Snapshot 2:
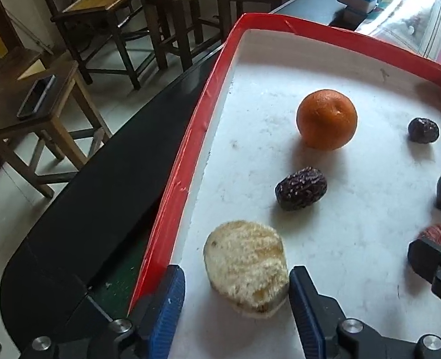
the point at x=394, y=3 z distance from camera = 23.9 centimetres
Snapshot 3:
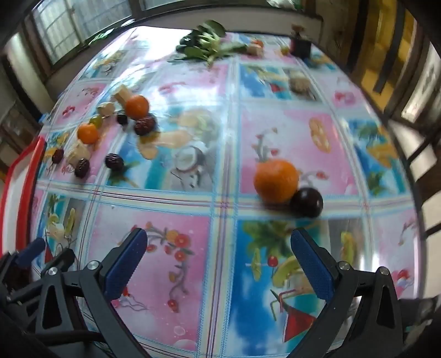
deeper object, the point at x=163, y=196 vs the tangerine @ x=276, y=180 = the point at x=163, y=196
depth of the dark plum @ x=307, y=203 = 11.9 centimetres
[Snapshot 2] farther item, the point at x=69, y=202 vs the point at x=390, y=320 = the point at x=69, y=202
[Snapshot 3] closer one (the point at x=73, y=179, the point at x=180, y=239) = the point at x=180, y=239
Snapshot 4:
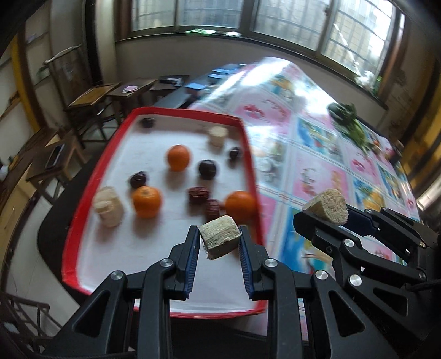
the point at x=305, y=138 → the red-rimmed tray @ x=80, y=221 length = 42.4 centimetres
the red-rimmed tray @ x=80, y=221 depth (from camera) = 14.2 centimetres
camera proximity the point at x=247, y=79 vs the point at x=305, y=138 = the point at x=305, y=138
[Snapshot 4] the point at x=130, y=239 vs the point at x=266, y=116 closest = the point at x=130, y=239
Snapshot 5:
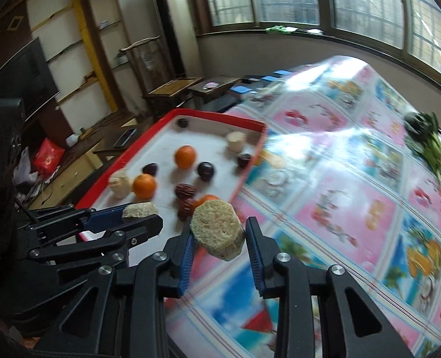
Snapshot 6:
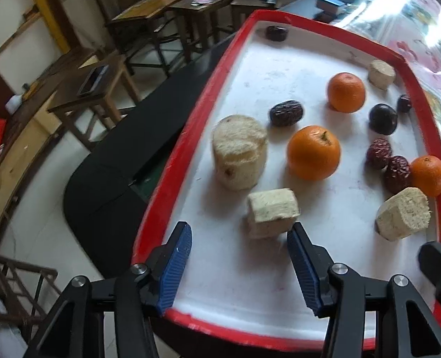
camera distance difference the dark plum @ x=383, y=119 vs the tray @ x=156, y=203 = 2.6 centimetres
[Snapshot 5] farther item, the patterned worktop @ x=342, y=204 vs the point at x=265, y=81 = the point at x=265, y=81
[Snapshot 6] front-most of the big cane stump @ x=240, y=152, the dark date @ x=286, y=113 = the big cane stump
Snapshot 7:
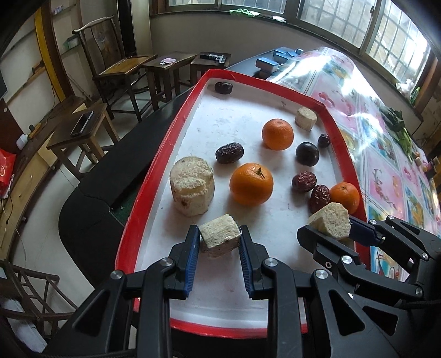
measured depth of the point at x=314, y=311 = 5.0 centimetres
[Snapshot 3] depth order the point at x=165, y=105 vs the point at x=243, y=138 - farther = the point at x=165, y=105
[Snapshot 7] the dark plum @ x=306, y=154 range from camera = 16.6 centimetres
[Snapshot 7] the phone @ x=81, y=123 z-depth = 59.0 centimetres
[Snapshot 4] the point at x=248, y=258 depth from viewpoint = 8.5 centimetres
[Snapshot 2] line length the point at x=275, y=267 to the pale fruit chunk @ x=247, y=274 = 1.1 centimetres
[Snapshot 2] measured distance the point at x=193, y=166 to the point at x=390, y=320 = 12.9 centimetres
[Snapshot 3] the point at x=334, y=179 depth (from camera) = 14.4 centimetres
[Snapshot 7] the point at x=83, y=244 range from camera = 11.8 centimetres
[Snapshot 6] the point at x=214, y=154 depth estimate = 12.4 centimetres
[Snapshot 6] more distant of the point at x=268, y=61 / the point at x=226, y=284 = the point at x=268, y=61
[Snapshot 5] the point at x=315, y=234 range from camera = 18.7 centimetres
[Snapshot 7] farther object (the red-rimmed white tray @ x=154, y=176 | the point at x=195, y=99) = the point at x=195, y=99
